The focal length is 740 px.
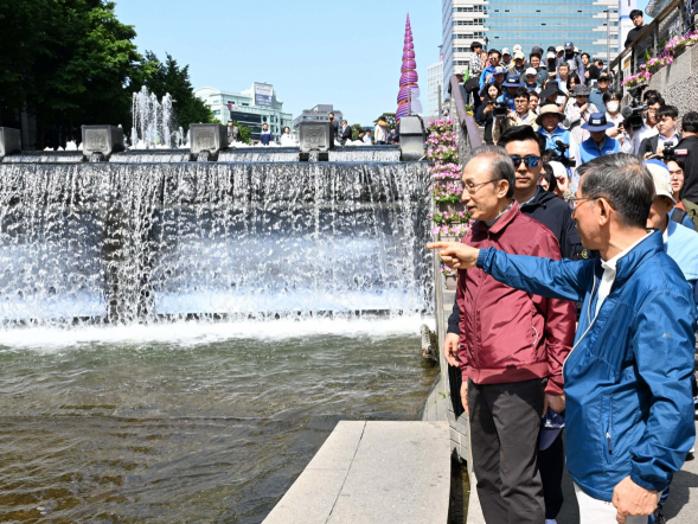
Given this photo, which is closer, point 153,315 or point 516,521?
point 516,521

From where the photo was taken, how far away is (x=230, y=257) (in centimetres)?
1451

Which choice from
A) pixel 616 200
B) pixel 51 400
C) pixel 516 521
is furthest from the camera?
pixel 51 400

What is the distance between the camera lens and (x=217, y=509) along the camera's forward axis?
16.3 ft

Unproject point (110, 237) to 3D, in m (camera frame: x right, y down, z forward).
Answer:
(-4.57, -0.47, 14.15)

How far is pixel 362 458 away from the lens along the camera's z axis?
15.3ft

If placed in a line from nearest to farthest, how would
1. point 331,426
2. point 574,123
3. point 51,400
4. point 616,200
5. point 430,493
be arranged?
point 616,200
point 430,493
point 331,426
point 51,400
point 574,123

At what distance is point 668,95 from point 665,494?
11.1 meters

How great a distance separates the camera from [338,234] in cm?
1438

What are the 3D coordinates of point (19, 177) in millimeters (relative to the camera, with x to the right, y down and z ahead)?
(-6303, -1621, 14108)

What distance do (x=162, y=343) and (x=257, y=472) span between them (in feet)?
20.2

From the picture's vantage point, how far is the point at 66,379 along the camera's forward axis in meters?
8.98

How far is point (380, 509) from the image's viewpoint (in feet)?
12.8

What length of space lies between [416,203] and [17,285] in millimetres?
7914

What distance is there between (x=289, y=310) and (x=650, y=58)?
8388mm

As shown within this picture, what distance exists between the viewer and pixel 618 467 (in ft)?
7.30

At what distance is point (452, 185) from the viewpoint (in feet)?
32.0

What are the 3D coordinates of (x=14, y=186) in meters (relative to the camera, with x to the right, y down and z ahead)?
(-6.41, -1.44, 14.15)

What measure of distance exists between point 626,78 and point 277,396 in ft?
38.7

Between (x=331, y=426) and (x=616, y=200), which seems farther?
(x=331, y=426)

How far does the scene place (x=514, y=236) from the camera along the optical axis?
10.0 feet

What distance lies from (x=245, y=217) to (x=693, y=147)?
918cm

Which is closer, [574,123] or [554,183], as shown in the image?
[554,183]
